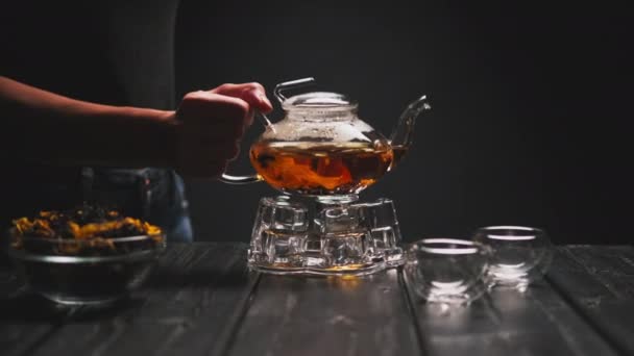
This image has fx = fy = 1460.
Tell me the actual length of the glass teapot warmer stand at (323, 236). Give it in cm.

13.4 cm.

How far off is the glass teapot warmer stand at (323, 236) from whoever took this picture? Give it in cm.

132.2 cm.

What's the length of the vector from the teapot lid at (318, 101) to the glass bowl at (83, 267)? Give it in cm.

30.0 cm.

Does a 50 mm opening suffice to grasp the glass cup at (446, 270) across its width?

No.

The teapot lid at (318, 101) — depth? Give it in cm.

134.6 cm.

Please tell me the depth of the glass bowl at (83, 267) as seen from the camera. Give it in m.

1.159 m.

